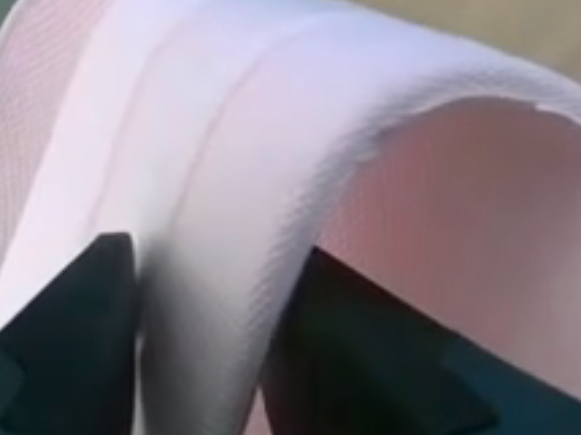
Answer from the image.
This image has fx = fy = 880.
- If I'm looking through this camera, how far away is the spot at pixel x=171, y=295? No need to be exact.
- Roughly 96 mm.
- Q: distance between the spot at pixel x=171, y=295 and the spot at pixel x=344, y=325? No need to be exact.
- Roughly 23 mm.
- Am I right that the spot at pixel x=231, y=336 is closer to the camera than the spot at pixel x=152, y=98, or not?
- Yes.
